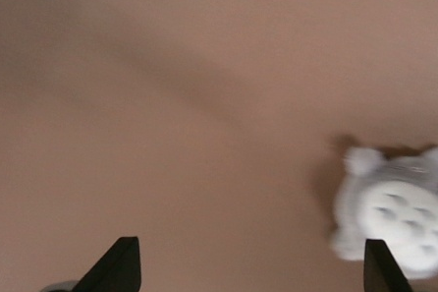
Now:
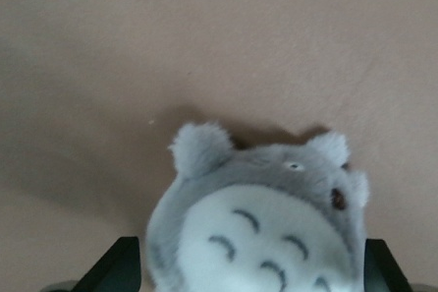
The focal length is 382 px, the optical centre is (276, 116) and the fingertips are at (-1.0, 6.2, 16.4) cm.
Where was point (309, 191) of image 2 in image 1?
[428, 183]
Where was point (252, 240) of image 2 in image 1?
[400, 209]
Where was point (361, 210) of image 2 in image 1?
out of view
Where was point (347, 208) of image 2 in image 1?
out of view
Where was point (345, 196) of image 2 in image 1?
out of view
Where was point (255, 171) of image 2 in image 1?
[396, 173]
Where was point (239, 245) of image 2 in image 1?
[393, 211]
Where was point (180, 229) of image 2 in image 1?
[357, 203]
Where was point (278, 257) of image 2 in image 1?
[415, 218]
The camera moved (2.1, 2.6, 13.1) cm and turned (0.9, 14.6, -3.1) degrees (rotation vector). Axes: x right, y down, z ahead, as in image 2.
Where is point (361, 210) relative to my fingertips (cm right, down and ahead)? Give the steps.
Same point in image 1: out of view, so can't triangulate
Depth by eye ≈ 20.3 cm
Right of the camera = (x − centre x) × depth / focal length = (361 − 276) × 20.3 / 382 = 4.5 cm
Down from the camera = (y − centre y) × depth / focal length = (210 − 116) × 20.3 / 382 = 5.0 cm
Offset = (right, down, depth) − fingertips = (4.5, 5.0, 20.3) − (-1.0, 6.2, 16.4) = (5.5, -1.2, 3.9) cm
Between the fingers? no
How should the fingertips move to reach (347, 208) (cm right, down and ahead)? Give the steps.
Same point in image 1: out of view, so can't triangulate
Depth by eye ≈ 16.7 cm
Right of the camera = (x − centre x) × depth / focal length = (347 − 276) × 16.7 / 382 = 3.1 cm
Down from the camera = (y − centre y) × depth / focal length = (208 − 116) × 16.7 / 382 = 4.0 cm
Offset = (right, down, depth) − fingertips = (3.1, 4.0, 16.7) − (-1.0, 6.2, 16.4) = (4.1, -2.2, 0.3) cm
Between the fingers? no
